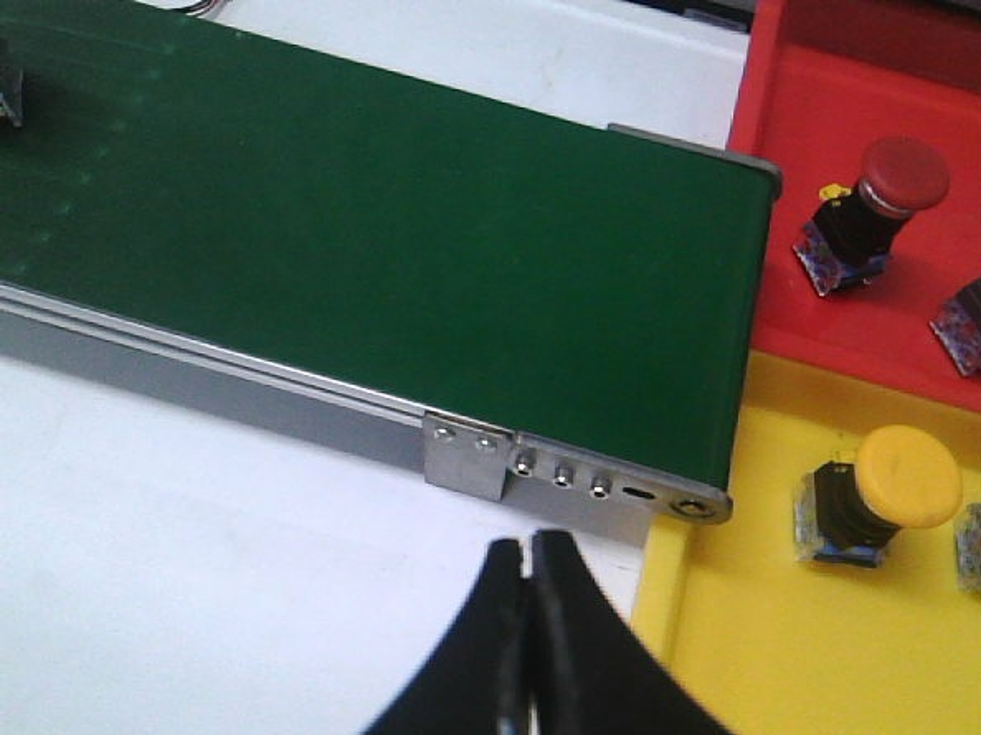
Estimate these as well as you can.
<question>In this gripper-camera view, which is closer to the fingertips: the yellow button seen at [909, 478] or the red button seen at [909, 174]?</question>
<answer>The yellow button</answer>
<question>As the frame is displayed, does the yellow tray seen at [886, 678] sit down or up from the red button seen at [909, 174]?</question>
<answer>Down</answer>
<question>Without touching the camera, which way should the yellow tray seen at [886, 678] be moved sideways so that it's centred horizontally in the frame?</question>
<answer>Left</answer>
<question>Would the fingertips go beyond being level with the yellow tray seen at [886, 678] if the gripper moved 3 inches the way it points? True or false?</question>
<answer>False</answer>
